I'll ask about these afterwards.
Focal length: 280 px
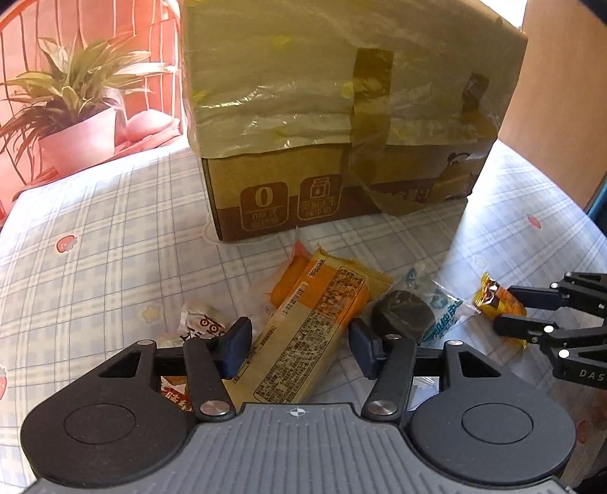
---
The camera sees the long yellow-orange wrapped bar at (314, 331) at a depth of 153 millimeters.
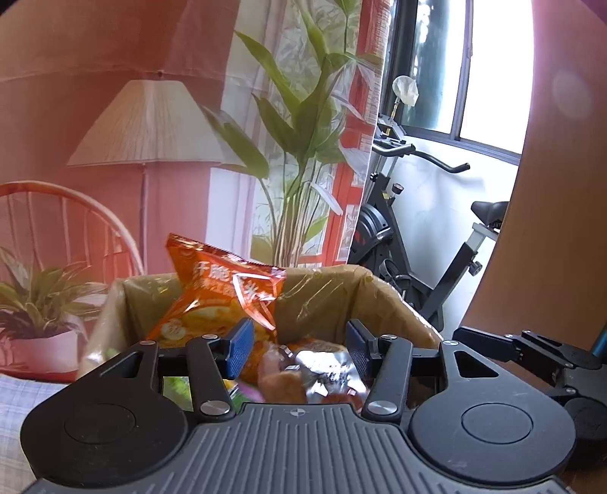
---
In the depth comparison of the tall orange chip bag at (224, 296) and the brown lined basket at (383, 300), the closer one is the tall orange chip bag.
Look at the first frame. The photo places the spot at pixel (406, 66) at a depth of 150 millimeters.
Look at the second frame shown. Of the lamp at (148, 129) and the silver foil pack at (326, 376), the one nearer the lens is the silver foil pack.
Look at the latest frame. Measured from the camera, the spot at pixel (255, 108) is 418 millimeters away.
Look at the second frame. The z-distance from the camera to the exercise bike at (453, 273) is 950 millimeters.
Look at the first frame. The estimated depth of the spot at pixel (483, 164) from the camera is 262 millimeters.
